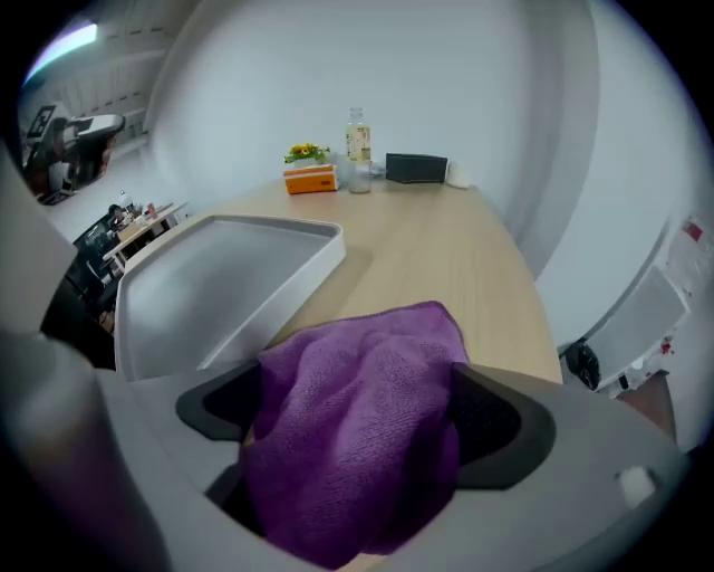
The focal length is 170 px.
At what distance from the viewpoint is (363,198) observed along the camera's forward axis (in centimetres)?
39.1

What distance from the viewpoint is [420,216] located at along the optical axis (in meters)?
0.294

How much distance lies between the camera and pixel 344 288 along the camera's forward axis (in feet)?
0.526

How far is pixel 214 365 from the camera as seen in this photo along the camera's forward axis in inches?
3.47

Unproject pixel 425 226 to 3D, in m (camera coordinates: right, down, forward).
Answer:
(0.116, -0.096, 0.261)

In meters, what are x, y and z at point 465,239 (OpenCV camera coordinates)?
(0.168, -0.067, 0.226)

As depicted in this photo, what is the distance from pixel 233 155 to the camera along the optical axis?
100.9 centimetres

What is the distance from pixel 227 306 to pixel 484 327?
0.756 ft

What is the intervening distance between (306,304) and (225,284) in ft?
0.329

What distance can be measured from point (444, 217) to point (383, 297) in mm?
249

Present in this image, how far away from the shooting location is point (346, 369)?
0.261ft

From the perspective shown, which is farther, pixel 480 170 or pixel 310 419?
pixel 480 170

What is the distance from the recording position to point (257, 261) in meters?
0.183

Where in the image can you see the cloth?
(368,369)

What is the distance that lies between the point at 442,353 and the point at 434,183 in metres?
0.670

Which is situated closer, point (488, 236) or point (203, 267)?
point (203, 267)

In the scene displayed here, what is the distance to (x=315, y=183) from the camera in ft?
1.454

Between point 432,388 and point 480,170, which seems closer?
point 432,388
